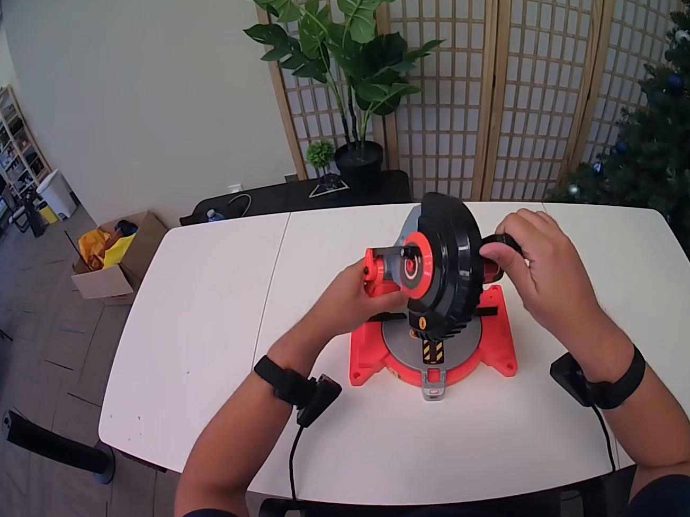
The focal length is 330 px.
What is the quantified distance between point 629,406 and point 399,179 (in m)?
1.23

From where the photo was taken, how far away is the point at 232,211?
1294 mm

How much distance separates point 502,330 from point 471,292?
240mm

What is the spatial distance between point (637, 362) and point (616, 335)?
41 mm

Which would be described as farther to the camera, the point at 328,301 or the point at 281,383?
the point at 328,301

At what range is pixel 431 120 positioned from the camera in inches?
45.09

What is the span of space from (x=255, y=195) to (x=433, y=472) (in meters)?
1.35

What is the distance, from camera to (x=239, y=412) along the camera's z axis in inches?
12.08

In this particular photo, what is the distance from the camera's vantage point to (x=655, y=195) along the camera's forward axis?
600 mm

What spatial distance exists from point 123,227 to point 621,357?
7.593 feet

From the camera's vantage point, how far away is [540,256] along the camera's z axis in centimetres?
22.4

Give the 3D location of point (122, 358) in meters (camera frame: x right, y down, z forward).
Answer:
(-0.525, 0.210, 0.594)

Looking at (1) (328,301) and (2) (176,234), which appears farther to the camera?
(2) (176,234)

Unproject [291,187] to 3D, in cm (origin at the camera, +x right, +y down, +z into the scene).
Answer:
(-24.8, -31.8, 143.1)

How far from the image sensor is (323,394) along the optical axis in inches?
14.78

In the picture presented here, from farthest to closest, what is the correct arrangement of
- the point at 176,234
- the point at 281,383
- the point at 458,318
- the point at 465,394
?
1. the point at 176,234
2. the point at 465,394
3. the point at 281,383
4. the point at 458,318

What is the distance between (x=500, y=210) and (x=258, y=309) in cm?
131.2

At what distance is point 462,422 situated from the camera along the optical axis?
1.337ft

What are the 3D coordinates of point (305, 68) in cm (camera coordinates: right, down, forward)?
(-13.8, -55.9, 84.1)

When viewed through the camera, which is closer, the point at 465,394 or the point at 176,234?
the point at 465,394

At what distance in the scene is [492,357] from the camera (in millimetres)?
430

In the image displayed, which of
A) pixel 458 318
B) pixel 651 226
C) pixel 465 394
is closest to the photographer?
pixel 458 318

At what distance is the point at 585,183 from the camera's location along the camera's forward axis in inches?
39.06
